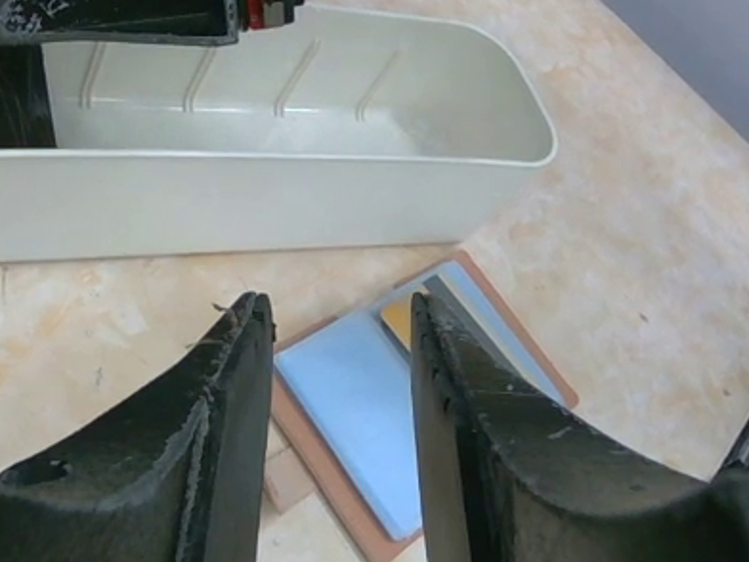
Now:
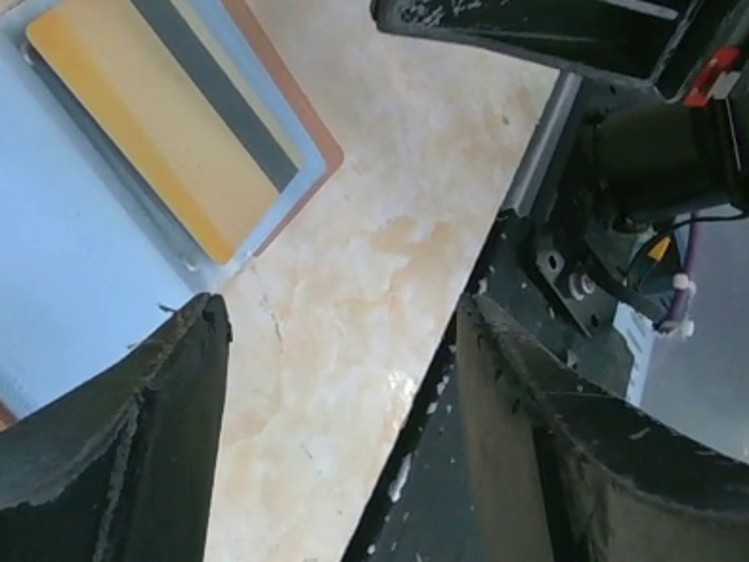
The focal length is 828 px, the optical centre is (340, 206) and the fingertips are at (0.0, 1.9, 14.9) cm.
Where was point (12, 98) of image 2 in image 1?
[373, 344]
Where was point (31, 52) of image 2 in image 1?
[381, 321]
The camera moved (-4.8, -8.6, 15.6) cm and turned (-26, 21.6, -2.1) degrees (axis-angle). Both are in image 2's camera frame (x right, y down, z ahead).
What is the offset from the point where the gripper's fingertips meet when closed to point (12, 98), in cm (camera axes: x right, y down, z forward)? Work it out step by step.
In image 1: (373, 344)
Lens distortion: small
Corrected for the turn = (373, 344) rotated by (26, -21.6, 2.1) degrees = (42, -53)
Parallax in y = -53 − 98 = -151 px
Pixels from centre = -53 − 206 = -259 px
Depth = (focal length × move down − pixels from centre × move ahead) / parallax = (828 × (-8.6) − (-259) × 15.6) / (-151) = (-7120.8 − (-4040.4)) / (-151) = -3080.4 / (-151) = 20.4 cm
Right of the camera = (x − centre x) × depth / focal length = (12 − 340) × 20.4 / 828 = -8.1 cm
Down from the camera = (y − centre y) × depth / focal length = (98 − 206) × 20.4 / 828 = -2.7 cm
From the fingertips = (right, down, depth) − fingertips = (-8.1, -2.7, 20.4) − (0.0, 1.9, 14.9) = (-8.1, -4.6, 5.5) cm
If I closed now, would that point be between the fingertips? no
